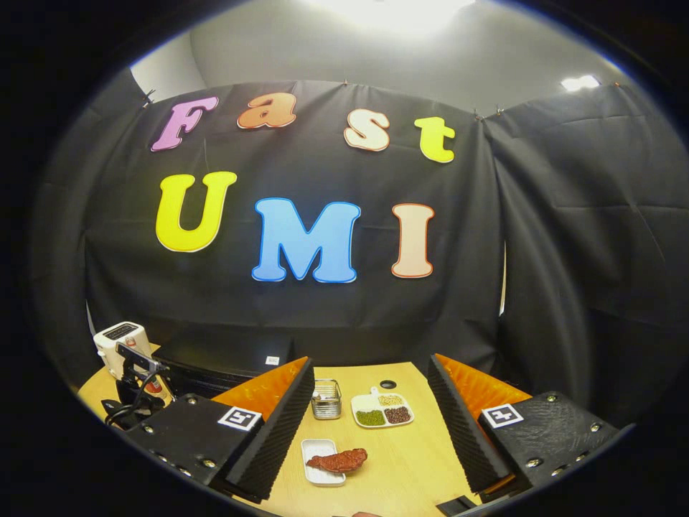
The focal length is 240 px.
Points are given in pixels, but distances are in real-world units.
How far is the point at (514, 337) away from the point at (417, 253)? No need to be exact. 514 millimeters
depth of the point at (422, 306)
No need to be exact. 799 millimeters
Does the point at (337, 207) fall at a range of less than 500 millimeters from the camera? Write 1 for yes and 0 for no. 0
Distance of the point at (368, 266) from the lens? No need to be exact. 768 millimeters
